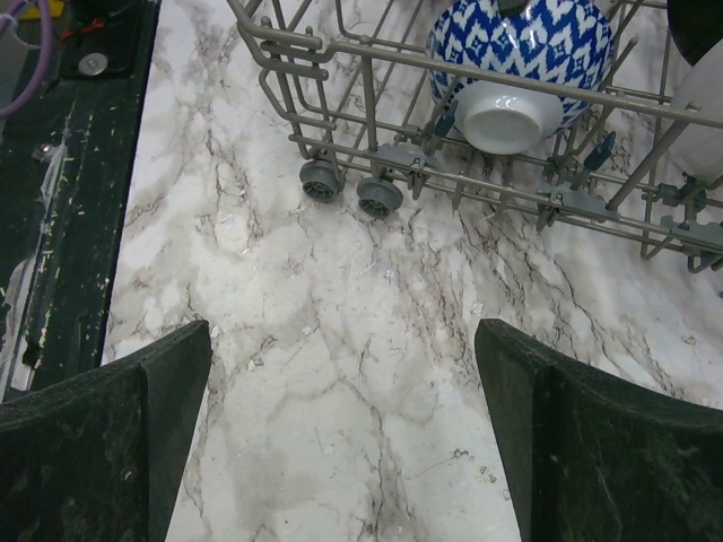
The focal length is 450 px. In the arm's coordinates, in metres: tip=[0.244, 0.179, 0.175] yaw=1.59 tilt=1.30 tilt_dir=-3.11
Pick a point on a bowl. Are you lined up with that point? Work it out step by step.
Bowl: at (558, 42)
Spot straight below the gripper: (361, 400)
Error right in the picture ≈ 0.115 m
Error up in the picture ≈ 0.168 m
Picture right, in the arm's axes = (cos(yaw), sin(yaw)) = (cos(1.59), sin(1.59)) = (-0.019, 1.000)
Picture up, in the arm's axes = (-sin(yaw), cos(yaw)) = (-1.000, -0.019)
Move = error right × picture right + error up × picture up = 0.115 × (-0.019, 1.000) + 0.168 × (-1.000, -0.019) = (-0.170, 0.112) m
Target = tip + move = (0.244, 0.179) + (-0.170, 0.112) = (0.074, 0.291) m
Length of the move = √((-0.170)² + 0.112²) = 0.204 m
Lined up (within 0.02 m)? 0.204 ≥ 0.02, so no
